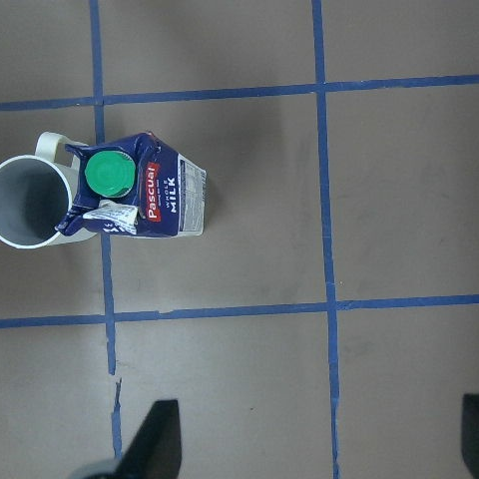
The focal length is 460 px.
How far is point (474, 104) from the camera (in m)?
0.499
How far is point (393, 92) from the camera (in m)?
0.499
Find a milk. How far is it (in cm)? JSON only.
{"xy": [137, 191], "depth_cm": 31.6}
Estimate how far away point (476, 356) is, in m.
0.508
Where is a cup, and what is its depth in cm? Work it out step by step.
Location: (25, 203)
Endpoints: (28, 154), (41, 246)
Apparent size = sqrt((41 - 28)^2 + (246 - 154)^2) = 93 px
Physical size: about 9.0 cm
Depth = focal length * physical size / apparent size = 460 * 9.0 / 93 = 44.5 cm
